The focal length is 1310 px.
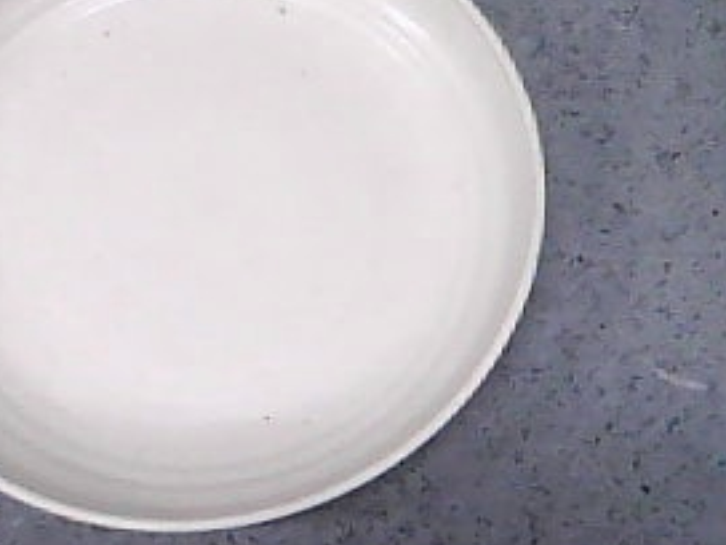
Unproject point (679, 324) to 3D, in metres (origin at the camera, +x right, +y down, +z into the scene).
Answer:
(0.091, 0.015, 0.382)

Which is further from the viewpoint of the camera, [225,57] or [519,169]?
[225,57]

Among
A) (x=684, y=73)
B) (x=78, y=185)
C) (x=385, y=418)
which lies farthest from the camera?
(x=684, y=73)

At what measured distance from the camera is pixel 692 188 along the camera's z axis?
0.40 meters

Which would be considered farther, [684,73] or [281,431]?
[684,73]

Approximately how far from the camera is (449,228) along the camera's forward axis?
14.92 inches

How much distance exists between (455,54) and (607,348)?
9.7 cm

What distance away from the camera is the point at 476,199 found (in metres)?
0.38

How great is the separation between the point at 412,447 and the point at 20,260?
0.13 meters

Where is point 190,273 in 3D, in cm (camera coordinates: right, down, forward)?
(-4.9, 0.0, 37.7)

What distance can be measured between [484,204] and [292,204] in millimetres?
56

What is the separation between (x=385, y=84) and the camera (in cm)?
39.8

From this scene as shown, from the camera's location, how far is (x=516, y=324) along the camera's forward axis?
380mm

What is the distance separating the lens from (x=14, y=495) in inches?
13.15

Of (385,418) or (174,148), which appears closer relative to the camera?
(385,418)

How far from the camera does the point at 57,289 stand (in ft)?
1.23

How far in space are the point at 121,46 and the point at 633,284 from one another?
0.554 ft

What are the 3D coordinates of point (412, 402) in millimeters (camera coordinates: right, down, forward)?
(13, 35, 353)

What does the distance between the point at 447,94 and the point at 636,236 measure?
0.230ft

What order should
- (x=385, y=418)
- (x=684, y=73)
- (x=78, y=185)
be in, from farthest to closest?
(x=684, y=73) → (x=78, y=185) → (x=385, y=418)

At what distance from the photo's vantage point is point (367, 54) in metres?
0.40

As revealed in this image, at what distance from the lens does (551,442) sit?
368 millimetres

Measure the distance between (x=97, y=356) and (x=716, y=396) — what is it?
0.17 meters
